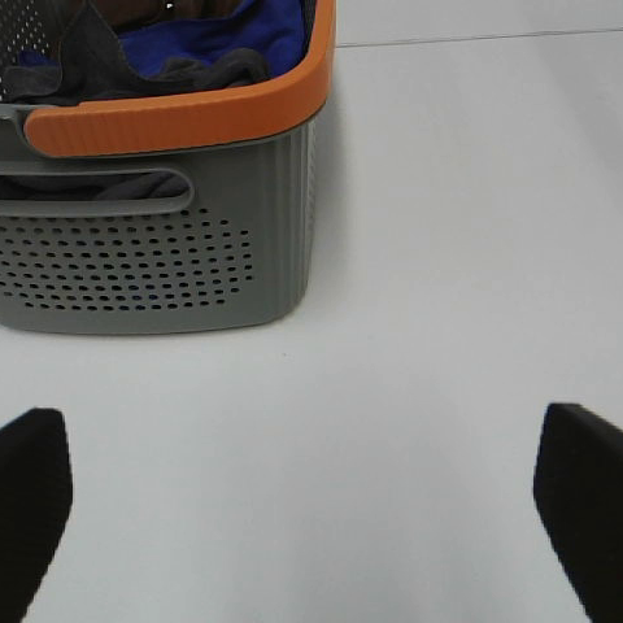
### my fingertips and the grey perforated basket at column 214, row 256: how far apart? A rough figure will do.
approx. 27 centimetres

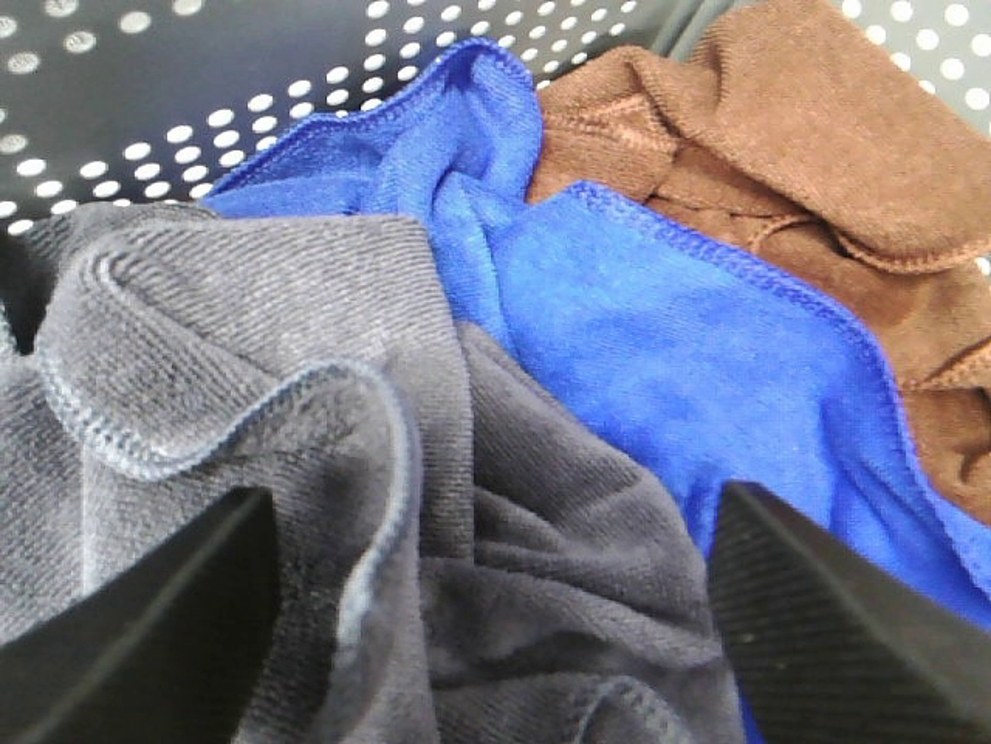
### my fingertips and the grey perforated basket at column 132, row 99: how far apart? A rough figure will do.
approx. 12 centimetres

